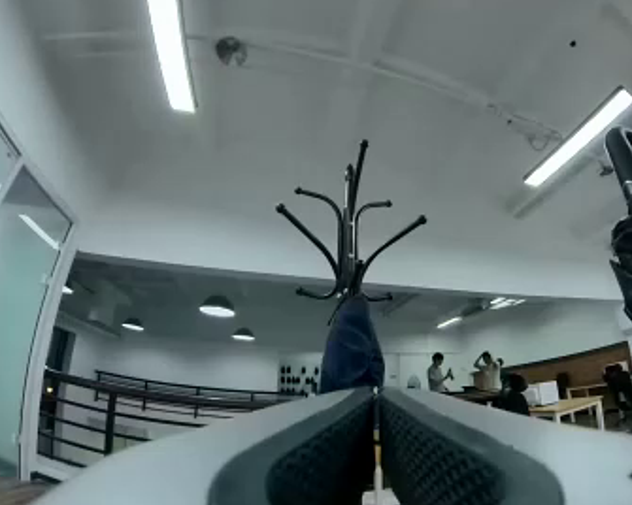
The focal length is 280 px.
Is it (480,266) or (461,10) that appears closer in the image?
(461,10)

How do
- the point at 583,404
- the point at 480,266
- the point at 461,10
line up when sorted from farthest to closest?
the point at 480,266
the point at 583,404
the point at 461,10

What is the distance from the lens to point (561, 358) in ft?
15.799

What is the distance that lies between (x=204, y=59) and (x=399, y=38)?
1811 millimetres

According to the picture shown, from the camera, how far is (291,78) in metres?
2.546

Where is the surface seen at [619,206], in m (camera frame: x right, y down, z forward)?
(4.849, -0.766, 2.982)

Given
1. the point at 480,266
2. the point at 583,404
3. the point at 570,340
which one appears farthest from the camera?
the point at 570,340

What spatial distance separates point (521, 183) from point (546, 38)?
208.8 cm

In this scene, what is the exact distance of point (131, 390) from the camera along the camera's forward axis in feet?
7.739

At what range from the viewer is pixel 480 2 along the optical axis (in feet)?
5.352

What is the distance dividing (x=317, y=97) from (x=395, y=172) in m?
1.389

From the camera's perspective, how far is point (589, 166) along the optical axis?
256.3 cm

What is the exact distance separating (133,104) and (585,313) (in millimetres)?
8900

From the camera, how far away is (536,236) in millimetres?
3564

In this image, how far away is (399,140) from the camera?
3.043 metres

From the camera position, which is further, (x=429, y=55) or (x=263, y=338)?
(x=263, y=338)

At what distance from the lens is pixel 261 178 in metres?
3.326

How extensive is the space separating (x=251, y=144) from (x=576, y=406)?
472.6 centimetres

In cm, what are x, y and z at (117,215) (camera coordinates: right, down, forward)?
(-219.7, -39.0, 294.9)

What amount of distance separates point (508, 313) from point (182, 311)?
8.094 m

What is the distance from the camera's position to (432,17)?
1865 mm

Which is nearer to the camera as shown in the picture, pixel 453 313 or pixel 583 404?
pixel 583 404

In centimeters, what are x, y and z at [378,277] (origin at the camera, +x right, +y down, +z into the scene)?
(65.7, 27.6, 297.8)
